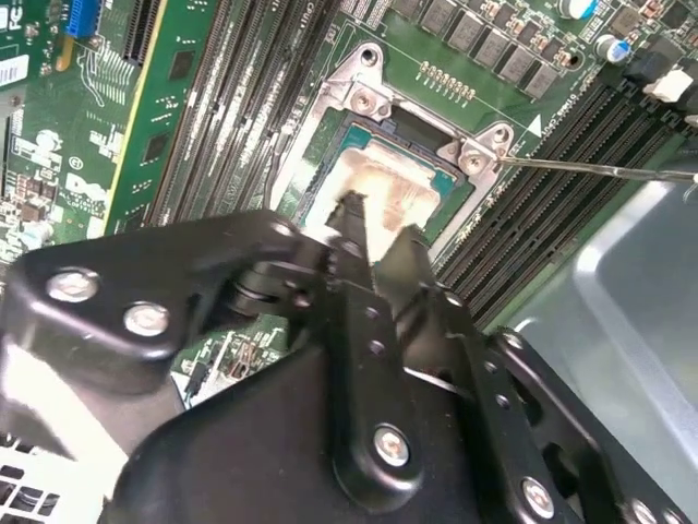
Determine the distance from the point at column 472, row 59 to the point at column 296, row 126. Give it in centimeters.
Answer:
6.5 cm
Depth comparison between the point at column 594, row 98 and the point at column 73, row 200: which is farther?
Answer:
the point at column 73, row 200
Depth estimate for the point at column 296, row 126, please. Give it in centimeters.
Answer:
15.7 cm
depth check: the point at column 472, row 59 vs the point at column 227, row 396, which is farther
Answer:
the point at column 472, row 59
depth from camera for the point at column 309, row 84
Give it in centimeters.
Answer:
14.9 cm
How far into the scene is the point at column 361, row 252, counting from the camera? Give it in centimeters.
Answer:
11.8 cm
